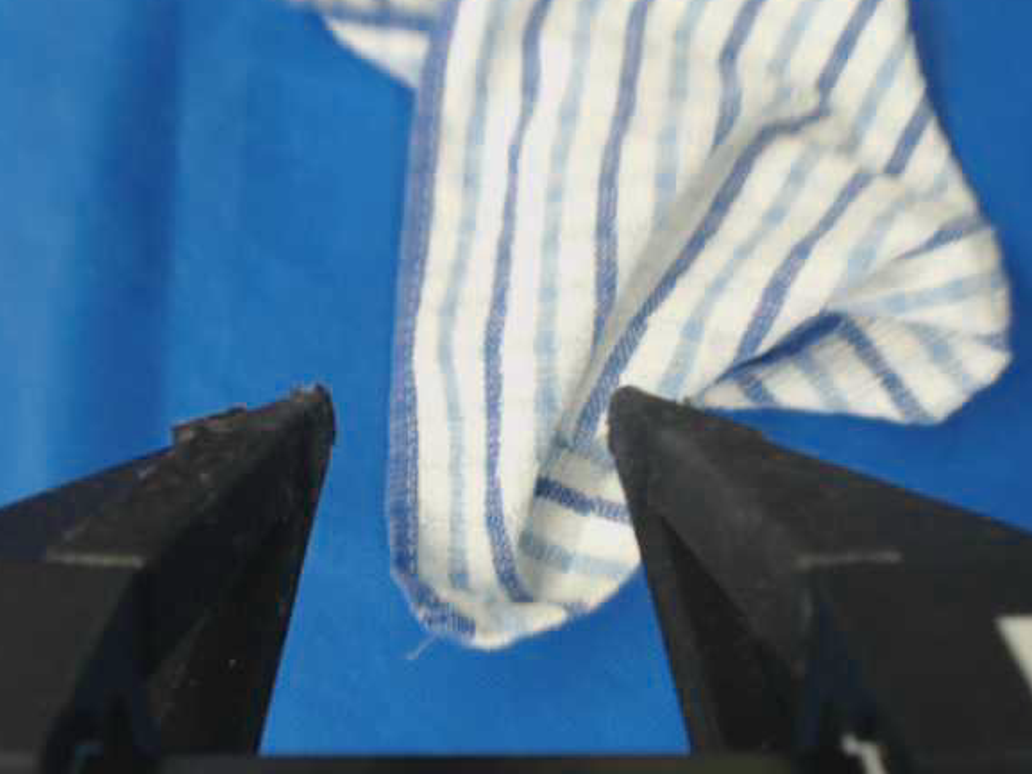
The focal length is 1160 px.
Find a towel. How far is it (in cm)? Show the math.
Position in the image: (512, 526)
Endpoints: (397, 290), (969, 187)
Span in pixels = √((969 - 397)² + (290 - 187)²) = 581 px
Physical span ≈ 14.9 cm
Distance from the camera = focal length · physical span / span in pixels = 1160 · 14.9 / 581 = 29.7 cm
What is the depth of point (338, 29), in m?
0.33
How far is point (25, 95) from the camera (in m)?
0.32
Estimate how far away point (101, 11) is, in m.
0.33
